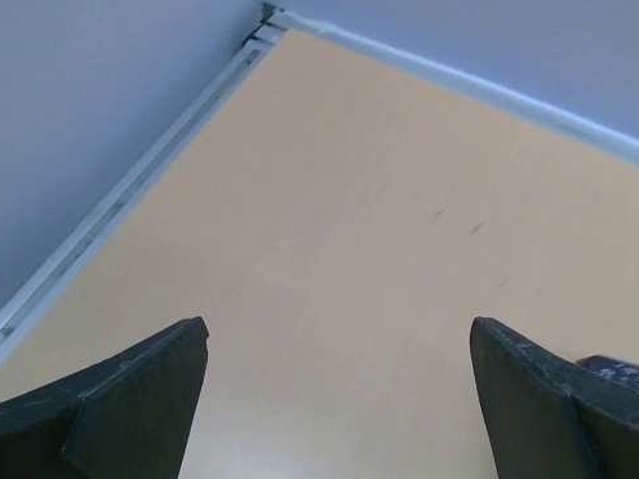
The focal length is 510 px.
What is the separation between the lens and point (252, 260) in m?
0.383

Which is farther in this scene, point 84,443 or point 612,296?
point 612,296

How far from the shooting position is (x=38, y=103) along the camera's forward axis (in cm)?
34.5

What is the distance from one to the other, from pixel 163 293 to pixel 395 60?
34.2 centimetres

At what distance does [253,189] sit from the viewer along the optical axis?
42.1cm

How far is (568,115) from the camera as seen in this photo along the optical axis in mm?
508

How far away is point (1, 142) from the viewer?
33.0 centimetres

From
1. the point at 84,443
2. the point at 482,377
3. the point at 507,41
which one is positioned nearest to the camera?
the point at 84,443

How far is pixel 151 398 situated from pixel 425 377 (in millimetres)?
259

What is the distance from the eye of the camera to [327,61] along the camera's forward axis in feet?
1.713

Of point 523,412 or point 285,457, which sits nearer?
point 523,412

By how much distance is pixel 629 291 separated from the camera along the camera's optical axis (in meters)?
0.393

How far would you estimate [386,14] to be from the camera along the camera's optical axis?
525mm

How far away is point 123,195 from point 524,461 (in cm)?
38.6

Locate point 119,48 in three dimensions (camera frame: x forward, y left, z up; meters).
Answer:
(0.395, 0.148, 0.141)

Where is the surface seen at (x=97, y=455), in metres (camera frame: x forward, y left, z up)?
(0.089, 0.039, -0.038)

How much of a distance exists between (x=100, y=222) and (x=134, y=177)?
0.051 m

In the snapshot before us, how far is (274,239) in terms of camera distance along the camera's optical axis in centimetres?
39.5

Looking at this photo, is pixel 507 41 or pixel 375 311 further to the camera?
pixel 507 41

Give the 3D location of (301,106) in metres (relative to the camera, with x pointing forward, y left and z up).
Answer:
(0.482, 0.016, 0.123)

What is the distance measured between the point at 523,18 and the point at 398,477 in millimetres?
412

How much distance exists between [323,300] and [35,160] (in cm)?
21.8

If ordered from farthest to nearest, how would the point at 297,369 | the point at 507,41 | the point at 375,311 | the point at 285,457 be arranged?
the point at 507,41, the point at 375,311, the point at 297,369, the point at 285,457
